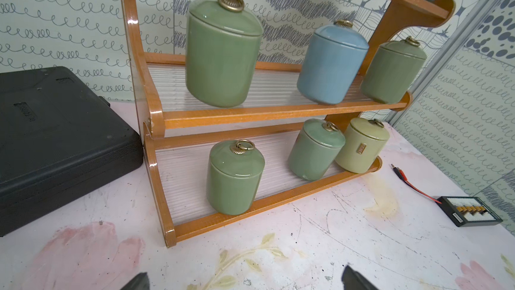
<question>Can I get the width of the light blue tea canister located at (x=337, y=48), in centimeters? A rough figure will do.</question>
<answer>The width of the light blue tea canister located at (x=337, y=48) is 7 centimetres.</answer>
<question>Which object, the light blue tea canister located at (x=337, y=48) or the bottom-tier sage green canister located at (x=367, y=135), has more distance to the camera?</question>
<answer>Between the light blue tea canister located at (x=337, y=48) and the bottom-tier sage green canister located at (x=367, y=135), the object deeper in the scene is the bottom-tier sage green canister.</answer>
